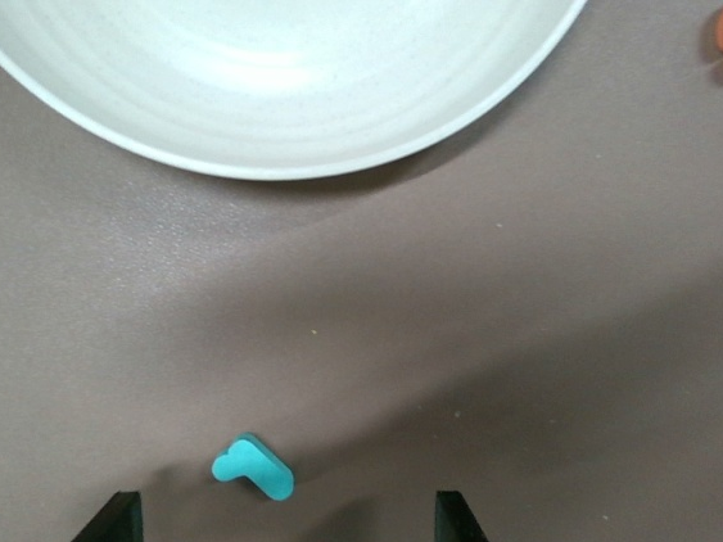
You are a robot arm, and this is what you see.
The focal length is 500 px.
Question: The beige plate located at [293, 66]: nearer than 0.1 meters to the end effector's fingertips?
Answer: no

